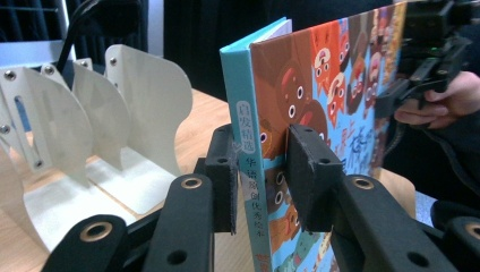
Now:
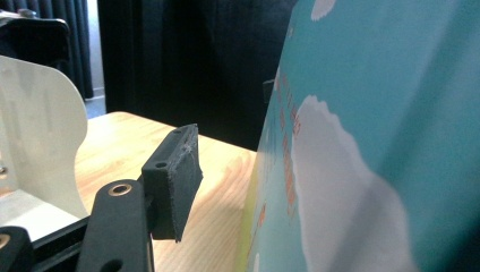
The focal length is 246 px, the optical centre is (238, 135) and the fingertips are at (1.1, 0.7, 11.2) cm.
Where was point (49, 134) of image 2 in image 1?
[148, 104]
